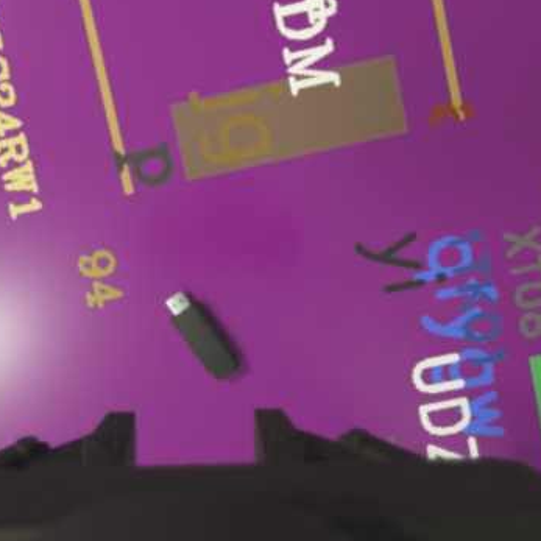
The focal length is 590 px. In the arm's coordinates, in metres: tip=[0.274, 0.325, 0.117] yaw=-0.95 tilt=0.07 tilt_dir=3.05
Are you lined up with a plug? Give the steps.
Plug: at (203, 337)
Spot straight below the gripper: (207, 317)
Offset right in the image ≈ -0.002 m
Offset up in the image ≈ -0.008 m
Image right, in the arm's axes = (cos(yaw), sin(yaw)) = (cos(-0.95), sin(-0.95)) = (0.582, -0.813)
Image up, in the arm's axes = (-sin(yaw), cos(yaw)) = (0.813, 0.582)
Move = offset right * image right + offset up * image up = -0.002 * (0.582, -0.813) + (-0.008) * (0.813, 0.582) = (-0.008, -0.003) m
Target = tip + move = (0.274, 0.325) + (-0.008, -0.003) = (0.266, 0.322) m
Distance to move = sqrt((-0.008)^2 + (-0.003)^2) = 0.009 m
Lined up (within 0.02 m)? 0.009 < 0.02, so yes
